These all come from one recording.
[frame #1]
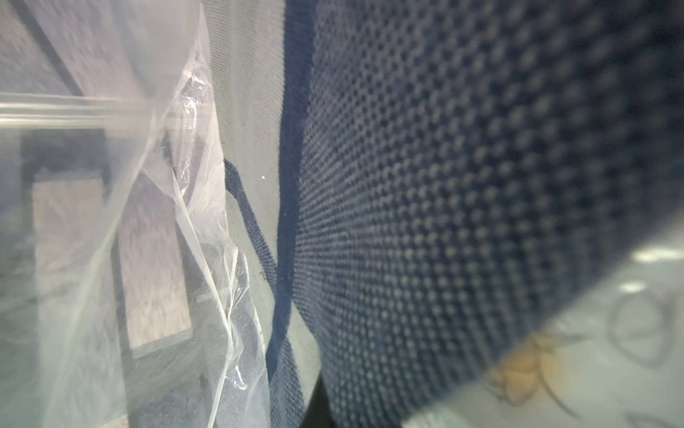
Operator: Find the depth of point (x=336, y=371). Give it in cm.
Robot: 6.9 centimetres
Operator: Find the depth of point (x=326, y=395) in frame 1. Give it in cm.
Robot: 6.5 centimetres
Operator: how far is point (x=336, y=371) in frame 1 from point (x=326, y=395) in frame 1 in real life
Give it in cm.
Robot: 0.6 centimetres
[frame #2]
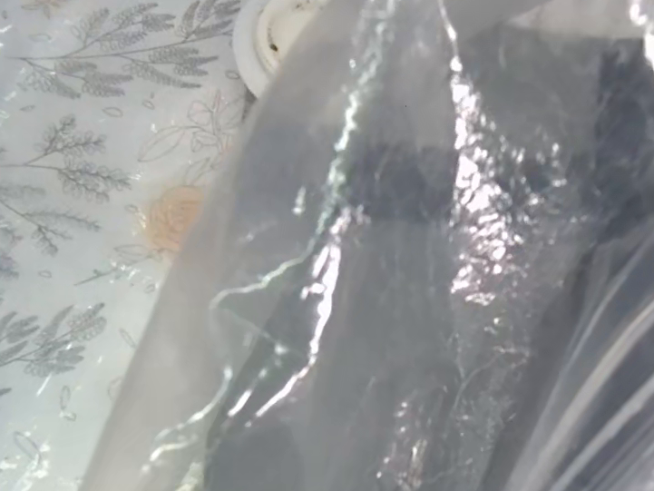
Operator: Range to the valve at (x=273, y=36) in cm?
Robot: 28.0 centimetres
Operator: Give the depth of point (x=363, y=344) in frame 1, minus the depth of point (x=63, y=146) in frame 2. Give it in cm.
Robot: -20.3 centimetres
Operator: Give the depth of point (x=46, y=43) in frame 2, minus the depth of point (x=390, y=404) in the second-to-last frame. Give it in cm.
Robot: 22.1 centimetres
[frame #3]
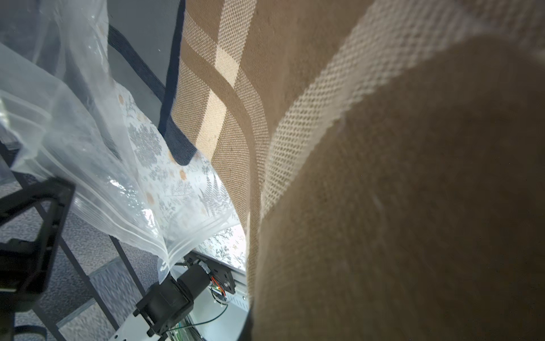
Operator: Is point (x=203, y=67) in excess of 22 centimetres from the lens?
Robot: no
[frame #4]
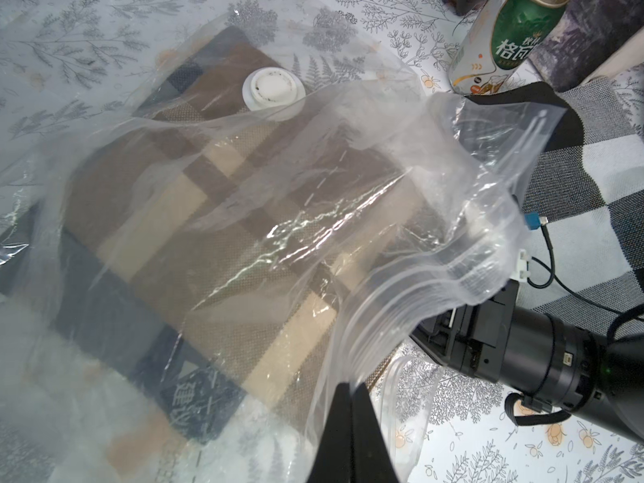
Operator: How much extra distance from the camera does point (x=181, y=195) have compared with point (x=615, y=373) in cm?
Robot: 8.7 centimetres
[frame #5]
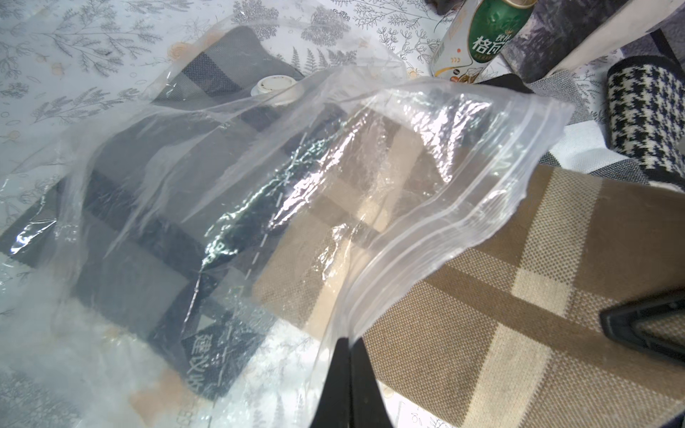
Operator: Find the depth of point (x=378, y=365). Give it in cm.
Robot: 19.5 centimetres
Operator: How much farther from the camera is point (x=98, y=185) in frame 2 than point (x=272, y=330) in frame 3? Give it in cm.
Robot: 21.1 centimetres
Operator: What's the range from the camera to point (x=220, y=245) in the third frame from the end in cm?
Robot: 41.5 centimetres
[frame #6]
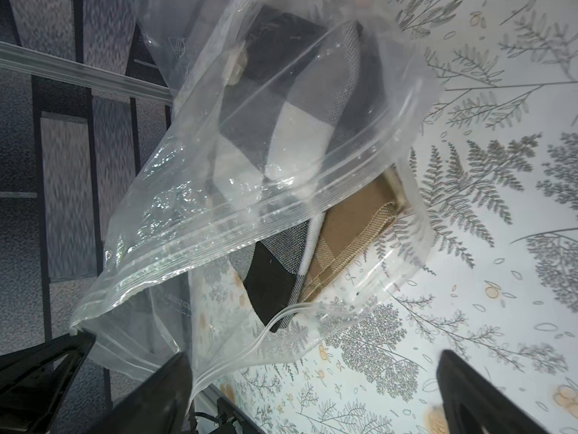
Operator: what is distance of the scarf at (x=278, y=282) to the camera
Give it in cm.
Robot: 29.4 centimetres
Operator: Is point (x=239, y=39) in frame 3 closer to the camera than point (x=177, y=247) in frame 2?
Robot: yes
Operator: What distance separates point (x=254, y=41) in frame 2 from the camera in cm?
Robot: 28.0 centimetres
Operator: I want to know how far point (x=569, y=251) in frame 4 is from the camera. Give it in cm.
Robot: 29.8 centimetres
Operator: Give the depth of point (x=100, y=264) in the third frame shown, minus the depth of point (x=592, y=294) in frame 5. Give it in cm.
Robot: 39.8 centimetres
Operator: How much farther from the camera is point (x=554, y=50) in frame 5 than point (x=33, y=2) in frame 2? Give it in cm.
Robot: 5.0 centimetres
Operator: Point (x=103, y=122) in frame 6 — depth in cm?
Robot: 69.1 centimetres
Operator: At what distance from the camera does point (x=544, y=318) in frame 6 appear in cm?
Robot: 14.1 centimetres
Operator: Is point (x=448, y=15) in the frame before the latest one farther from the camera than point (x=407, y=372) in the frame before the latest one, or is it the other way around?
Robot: point (x=448, y=15) in the frame before the latest one
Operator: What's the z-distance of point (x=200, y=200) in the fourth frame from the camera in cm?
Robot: 22.6 centimetres
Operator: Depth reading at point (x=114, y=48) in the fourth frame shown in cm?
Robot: 30.4 centimetres
